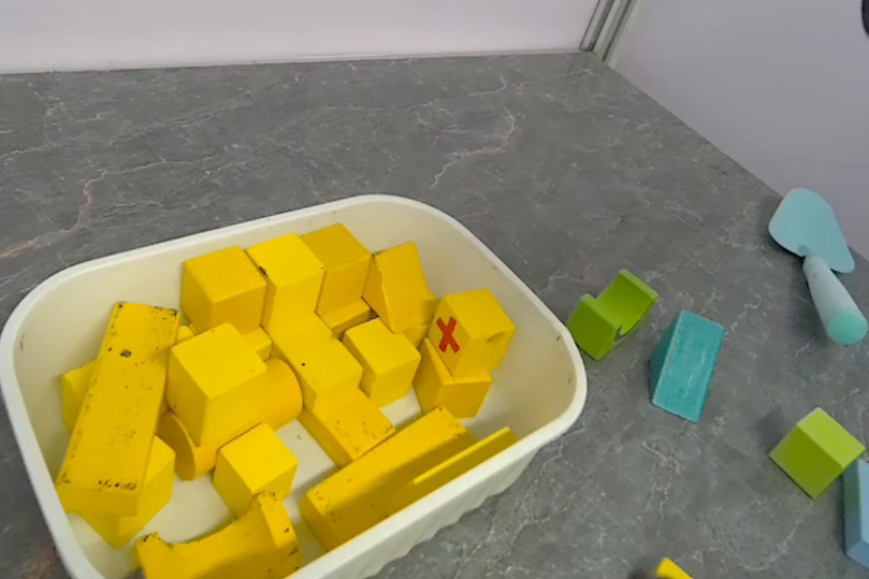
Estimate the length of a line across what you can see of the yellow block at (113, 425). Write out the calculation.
Real size ≈ 8.8 cm
Opposite edges: (91, 516), (143, 306)
Size in pixels = √((143 − 91)² + (516 − 306)²) = 216 px
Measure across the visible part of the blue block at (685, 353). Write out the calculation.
Real size ≈ 5.9 cm
Opposite edges: (669, 412), (696, 313)
Size in pixels = √((696 − 669)² + (412 − 313)²) = 103 px
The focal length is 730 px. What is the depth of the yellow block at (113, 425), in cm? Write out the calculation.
Depth = focal length × real size / size in pixels = 730 × 8.8 / 216 = 29.7 cm
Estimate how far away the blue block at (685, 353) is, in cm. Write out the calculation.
Depth = focal length × real size / size in pixels = 730 × 5.9 / 103 = 41.8 cm
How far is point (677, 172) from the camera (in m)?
0.688
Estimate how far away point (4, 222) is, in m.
0.421
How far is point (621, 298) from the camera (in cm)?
46.9
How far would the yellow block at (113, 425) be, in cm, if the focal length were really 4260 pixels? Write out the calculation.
Depth = focal length × real size / size in pixels = 4260 × 8.8 / 216 = 173.6 cm
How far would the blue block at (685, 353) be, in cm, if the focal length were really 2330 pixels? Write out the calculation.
Depth = focal length × real size / size in pixels = 2330 × 5.9 / 103 = 133.5 cm
